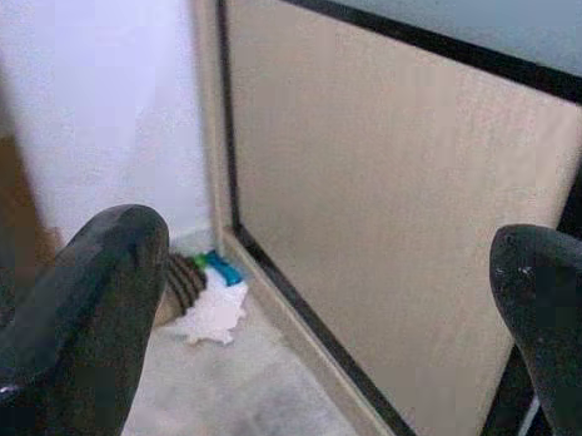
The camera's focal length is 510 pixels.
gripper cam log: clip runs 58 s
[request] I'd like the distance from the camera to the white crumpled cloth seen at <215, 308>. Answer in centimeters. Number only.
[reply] 119.5
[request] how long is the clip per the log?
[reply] 58 s
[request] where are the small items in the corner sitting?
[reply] on a pale floor
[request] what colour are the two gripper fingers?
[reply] black
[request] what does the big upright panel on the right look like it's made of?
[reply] It looks like wood or a wood-effect laminate.
